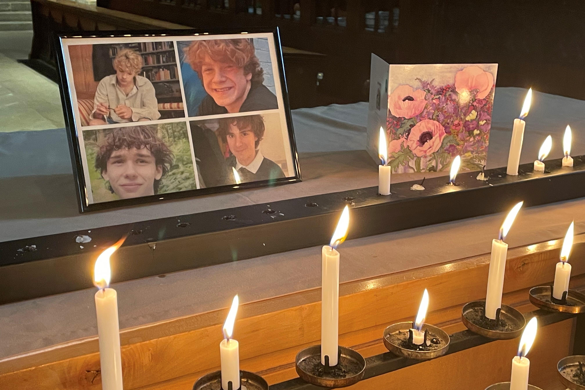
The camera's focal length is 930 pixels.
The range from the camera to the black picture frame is 1.26 meters.
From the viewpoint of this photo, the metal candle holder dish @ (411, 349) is 0.94 meters away.
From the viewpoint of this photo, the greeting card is 1.39 meters away.
